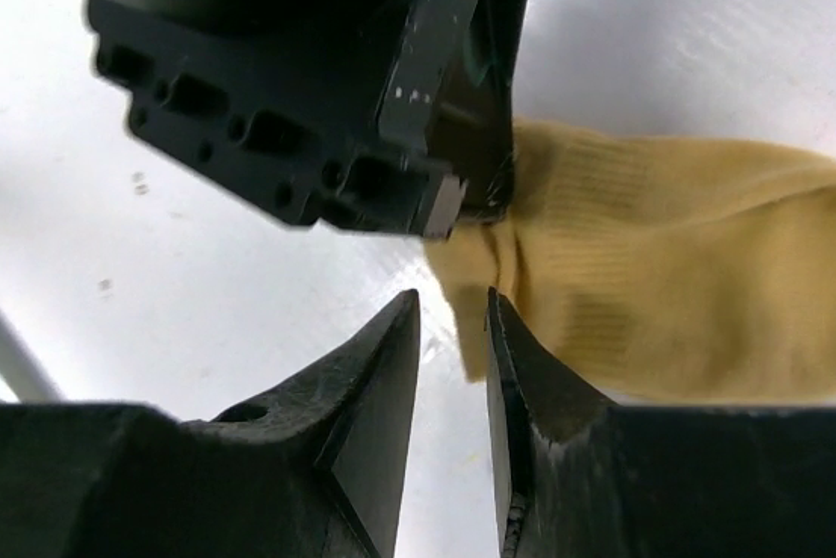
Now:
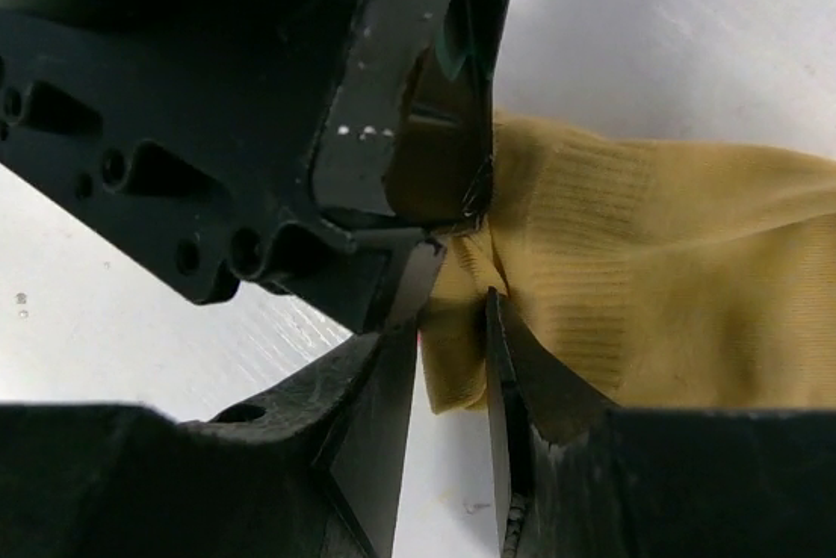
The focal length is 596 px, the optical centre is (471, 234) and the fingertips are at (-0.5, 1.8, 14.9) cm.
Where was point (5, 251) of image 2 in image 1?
[93, 244]
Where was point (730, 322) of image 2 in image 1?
[721, 293]
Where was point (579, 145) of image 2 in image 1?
[587, 142]
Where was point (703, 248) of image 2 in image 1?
[695, 228]
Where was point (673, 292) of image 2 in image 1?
[671, 268]
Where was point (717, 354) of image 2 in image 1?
[710, 321]
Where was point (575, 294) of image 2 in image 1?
[585, 273]
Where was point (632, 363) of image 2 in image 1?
[636, 332]
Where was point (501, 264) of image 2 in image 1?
[521, 248]
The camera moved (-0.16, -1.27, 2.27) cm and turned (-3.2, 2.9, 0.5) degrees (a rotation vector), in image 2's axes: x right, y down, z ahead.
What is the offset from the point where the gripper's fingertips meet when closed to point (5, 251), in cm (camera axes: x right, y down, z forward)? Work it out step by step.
Match in image 1: (93, 244)
Lens distortion: small
Without the rotation = (93, 244) rotated by (3.2, -2.9, -0.5) degrees = (49, 214)
Shift in x = 49 - 5 = 44 px
Pixels from centre = 49 - 471 = -422 px
Depth = (focal length * move right - pixels from centre * move ahead) / shift = (596 * (-0.16) - (-422) * 2.27) / 44 = (-95.36 - (-957.94)) / 44 = 862.58 / 44 = 19.6 cm
Right of the camera ≈ -15.6 cm
Down from the camera ≈ 0.6 cm
Offset = (right, down, depth) - fingertips = (-15.6, 0.6, 19.6) - (-0.5, 1.8, 14.9) = (-15.1, -1.2, 4.7) cm
Is that point where the fingertips would close? no
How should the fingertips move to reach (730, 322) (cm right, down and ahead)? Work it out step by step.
Match in image 1: (721, 293)
Lens distortion: small
Without the rotation = (721, 293) rotated by (3.2, -2.9, -0.5) degrees = (686, 257)
Shift in y = 257 - 322 = -65 px
Pixels from centre = 257 - 234 = 23 px
Depth = (focal length * move down - pixels from centre * move ahead) / shift = (596 * (-1.27) - 23 * 2.27) / (-65) = (-756.92 - 52.21) / (-65) = -809.13 / (-65) = 12.4 cm
Right of the camera = (x - centre x) * depth / focal length = (730 - 471) * 12.4 / 596 = 5.4 cm
Down from the camera = (y - centre y) * depth / focal length = (322 - 234) * 12.4 / 596 = 1.8 cm
Offset = (right, down, depth) - fingertips = (5.4, 1.8, 12.4) - (-0.5, 1.8, 14.9) = (5.9, 0.0, -2.5) cm
Is that point where the fingertips would close? no
